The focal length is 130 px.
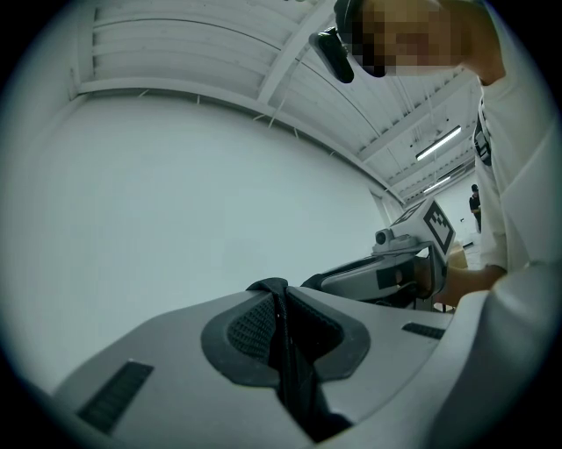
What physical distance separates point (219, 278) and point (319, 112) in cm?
214.1

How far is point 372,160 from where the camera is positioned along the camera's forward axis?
2519 mm

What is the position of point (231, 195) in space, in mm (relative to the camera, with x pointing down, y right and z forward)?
(-166, -311, 776)

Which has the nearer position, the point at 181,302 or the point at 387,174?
the point at 181,302

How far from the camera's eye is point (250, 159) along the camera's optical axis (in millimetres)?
998

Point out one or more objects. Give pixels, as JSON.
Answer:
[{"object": "thin black strap", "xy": [287, 359]}]

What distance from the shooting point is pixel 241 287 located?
58.5 centimetres

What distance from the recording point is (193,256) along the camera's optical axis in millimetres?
533

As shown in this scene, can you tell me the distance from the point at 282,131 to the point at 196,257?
1.694 meters

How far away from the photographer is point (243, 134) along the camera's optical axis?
1.089 meters

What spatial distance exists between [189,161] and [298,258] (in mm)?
941

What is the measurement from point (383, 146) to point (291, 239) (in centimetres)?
256.5

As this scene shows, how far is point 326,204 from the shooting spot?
1.300 m

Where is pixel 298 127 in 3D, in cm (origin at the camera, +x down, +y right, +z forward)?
(-117.6, 19.6, 144.1)

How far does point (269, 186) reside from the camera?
0.979 meters

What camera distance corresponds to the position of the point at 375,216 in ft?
6.838

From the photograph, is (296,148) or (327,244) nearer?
(327,244)
